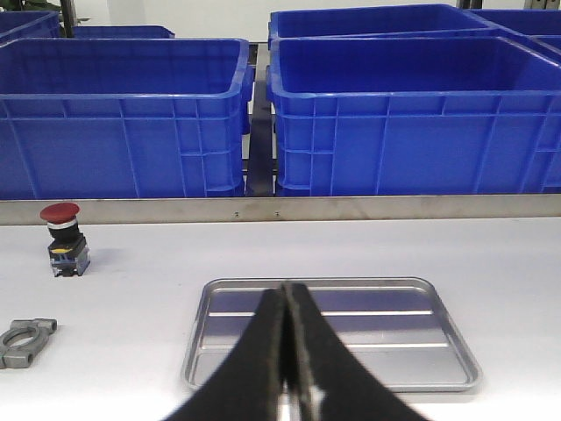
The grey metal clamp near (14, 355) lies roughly 34.1 centimetres from the fingertips.
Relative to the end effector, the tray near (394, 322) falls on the right.
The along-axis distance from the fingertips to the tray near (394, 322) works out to 24.5 centimetres.
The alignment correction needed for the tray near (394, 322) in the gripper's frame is 10.5 centimetres right and 17.9 centimetres down.
